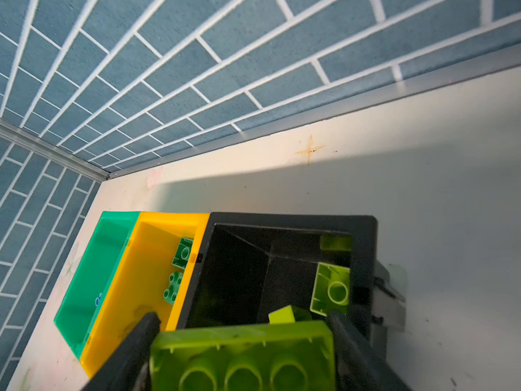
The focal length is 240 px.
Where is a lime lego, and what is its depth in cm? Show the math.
Pixel: (243, 355)
Edges: (150, 355), (334, 355)
Size in the image = 334 - 150 = 184 px
Actual size ≈ 5.8 cm
Depth = focal length × actual size / size in the image = 240 × 5.8 / 184 = 7.6 cm
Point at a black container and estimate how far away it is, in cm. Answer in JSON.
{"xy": [292, 220], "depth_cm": 14.7}
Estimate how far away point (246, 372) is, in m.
0.07
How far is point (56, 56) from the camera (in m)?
0.34
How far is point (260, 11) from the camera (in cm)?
22.0
